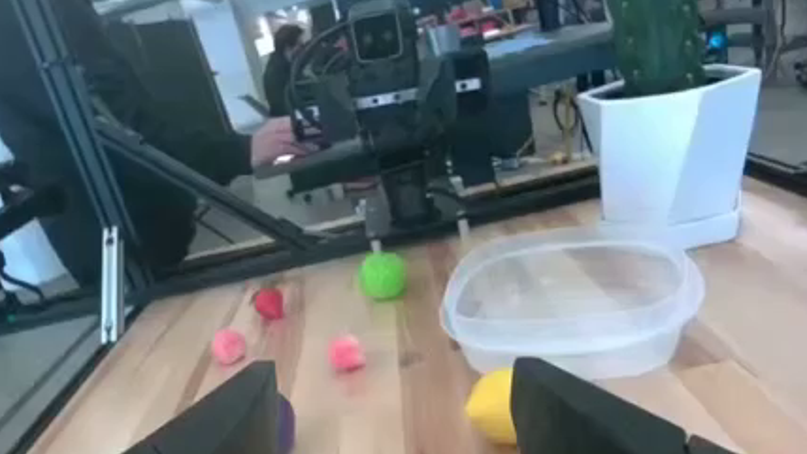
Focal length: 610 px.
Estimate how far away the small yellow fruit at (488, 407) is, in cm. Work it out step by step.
Real size ≈ 3.9 cm
Edges: (487, 376), (491, 440)
Size in the image = √((491 - 487)² + (440 - 376)²) = 64 px
Distance = focal length × real size / size in the image = 610 × 3.9 / 64 = 37.2 cm
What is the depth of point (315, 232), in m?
0.851
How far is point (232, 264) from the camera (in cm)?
79.8
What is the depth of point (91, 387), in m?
0.601
